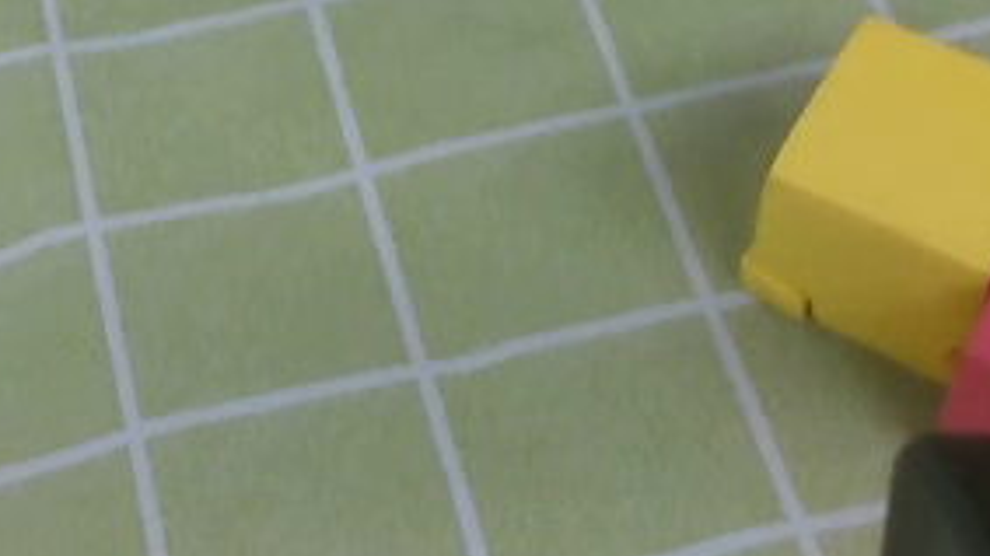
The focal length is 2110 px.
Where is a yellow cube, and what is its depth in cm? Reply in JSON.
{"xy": [911, 173], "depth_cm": 31.9}
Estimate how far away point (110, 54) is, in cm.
39.7
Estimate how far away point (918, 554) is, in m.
0.106
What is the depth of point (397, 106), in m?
0.382
